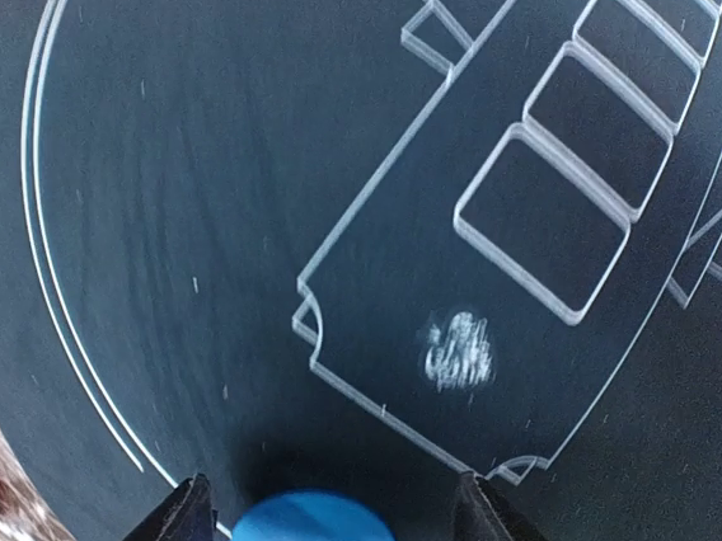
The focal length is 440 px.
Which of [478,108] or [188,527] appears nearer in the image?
[188,527]

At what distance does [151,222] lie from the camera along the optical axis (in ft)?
0.346

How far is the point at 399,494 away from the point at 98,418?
3.48 inches

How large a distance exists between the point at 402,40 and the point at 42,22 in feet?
0.399

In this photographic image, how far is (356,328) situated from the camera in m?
0.107

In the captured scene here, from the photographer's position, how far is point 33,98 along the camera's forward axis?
10.4cm

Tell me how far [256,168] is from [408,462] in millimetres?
86

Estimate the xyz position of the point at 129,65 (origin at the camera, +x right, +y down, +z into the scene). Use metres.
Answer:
(-0.067, -0.061, 0.105)

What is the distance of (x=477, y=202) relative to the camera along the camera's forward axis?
4.24 inches

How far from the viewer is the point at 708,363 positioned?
0.110m

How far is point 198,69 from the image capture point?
106mm

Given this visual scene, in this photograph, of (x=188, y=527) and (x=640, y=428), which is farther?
(x=640, y=428)

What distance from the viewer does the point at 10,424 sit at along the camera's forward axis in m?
0.104

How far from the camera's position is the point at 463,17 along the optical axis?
10.8 centimetres

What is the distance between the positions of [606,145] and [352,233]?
0.078 meters

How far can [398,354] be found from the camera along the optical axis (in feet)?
0.351

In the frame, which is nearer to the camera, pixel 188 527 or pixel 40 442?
pixel 188 527

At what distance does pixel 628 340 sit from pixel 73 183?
0.166 meters

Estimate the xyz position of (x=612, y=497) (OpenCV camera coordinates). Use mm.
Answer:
(80, 70, 109)

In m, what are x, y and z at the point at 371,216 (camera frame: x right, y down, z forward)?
(0.003, -0.013, 0.107)

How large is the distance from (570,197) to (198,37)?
11.2 centimetres
